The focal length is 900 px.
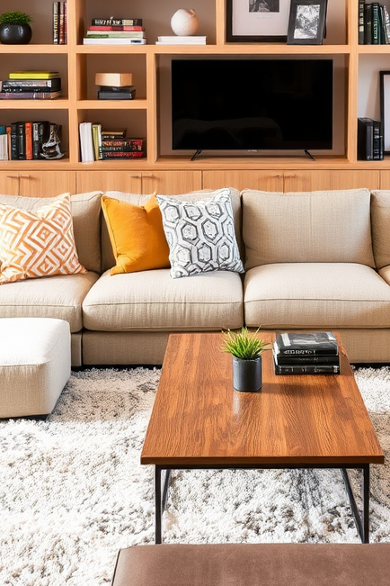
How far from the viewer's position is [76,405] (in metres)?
3.64

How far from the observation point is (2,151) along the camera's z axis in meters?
5.08

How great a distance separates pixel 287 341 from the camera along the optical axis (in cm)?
308

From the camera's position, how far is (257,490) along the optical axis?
116 inches

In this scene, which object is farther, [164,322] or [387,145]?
[387,145]

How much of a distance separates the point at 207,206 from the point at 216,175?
778 mm

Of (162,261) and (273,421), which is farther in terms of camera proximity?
(162,261)

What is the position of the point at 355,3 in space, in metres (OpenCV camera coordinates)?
(0.88, -1.58, 4.77)

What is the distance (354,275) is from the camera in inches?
158

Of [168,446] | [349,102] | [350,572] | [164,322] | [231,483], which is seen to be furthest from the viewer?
[349,102]

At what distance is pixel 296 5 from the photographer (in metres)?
4.87

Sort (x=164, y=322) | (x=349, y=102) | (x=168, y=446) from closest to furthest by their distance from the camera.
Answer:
1. (x=168, y=446)
2. (x=164, y=322)
3. (x=349, y=102)

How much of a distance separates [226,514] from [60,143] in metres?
3.00

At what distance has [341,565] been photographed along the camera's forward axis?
185 centimetres

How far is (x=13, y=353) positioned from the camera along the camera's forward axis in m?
3.43

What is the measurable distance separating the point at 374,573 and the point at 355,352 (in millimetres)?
2106

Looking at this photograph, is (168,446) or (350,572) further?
(168,446)

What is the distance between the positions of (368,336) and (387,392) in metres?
0.30

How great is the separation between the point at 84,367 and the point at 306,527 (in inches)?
62.9

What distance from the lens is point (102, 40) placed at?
4917 millimetres

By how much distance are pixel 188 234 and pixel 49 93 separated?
59.6 inches

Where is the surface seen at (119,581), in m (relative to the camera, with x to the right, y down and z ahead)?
(-0.14, 0.55, 1.86)

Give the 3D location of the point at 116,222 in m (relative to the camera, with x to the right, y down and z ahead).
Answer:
(-0.36, -0.32, 4.16)
